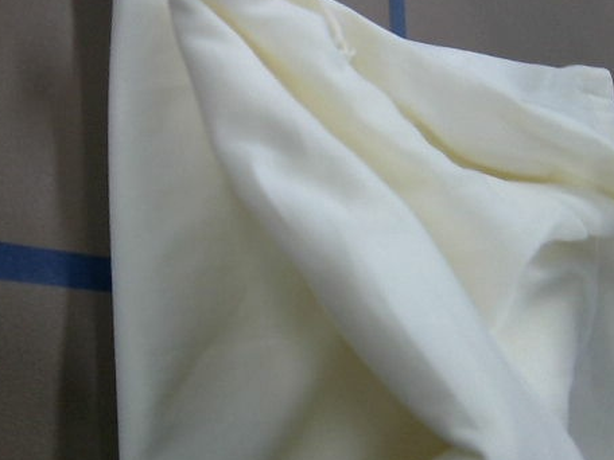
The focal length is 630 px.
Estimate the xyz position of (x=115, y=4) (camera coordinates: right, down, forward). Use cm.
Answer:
(-6.0, -7.1, 19.2)

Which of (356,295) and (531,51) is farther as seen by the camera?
(531,51)

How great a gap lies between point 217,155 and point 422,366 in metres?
0.084

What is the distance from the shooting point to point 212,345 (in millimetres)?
186

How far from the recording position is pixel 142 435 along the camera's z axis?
170 millimetres

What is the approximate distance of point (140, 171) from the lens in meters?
0.184

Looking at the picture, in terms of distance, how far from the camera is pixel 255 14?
7.48 inches

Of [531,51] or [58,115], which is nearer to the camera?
[58,115]

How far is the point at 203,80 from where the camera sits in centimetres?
17.6

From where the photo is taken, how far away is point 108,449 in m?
0.165

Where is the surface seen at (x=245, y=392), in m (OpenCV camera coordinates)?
(-0.018, 0.048, 0.187)

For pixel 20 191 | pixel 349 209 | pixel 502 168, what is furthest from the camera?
pixel 502 168

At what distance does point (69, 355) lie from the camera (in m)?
0.163

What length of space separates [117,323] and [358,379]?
7.6 cm

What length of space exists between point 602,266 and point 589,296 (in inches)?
0.61

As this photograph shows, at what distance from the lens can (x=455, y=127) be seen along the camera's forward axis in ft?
0.863

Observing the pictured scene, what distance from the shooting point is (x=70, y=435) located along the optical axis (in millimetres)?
159

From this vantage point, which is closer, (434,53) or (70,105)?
(70,105)

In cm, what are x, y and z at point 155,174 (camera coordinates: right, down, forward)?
(-4.6, -1.7, 18.6)

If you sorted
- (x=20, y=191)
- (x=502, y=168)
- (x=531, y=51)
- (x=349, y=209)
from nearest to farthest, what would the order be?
(x=20, y=191) → (x=349, y=209) → (x=502, y=168) → (x=531, y=51)

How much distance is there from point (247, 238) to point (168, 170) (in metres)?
0.032

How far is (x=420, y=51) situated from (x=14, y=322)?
187 millimetres

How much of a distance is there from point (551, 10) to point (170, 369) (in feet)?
1.016
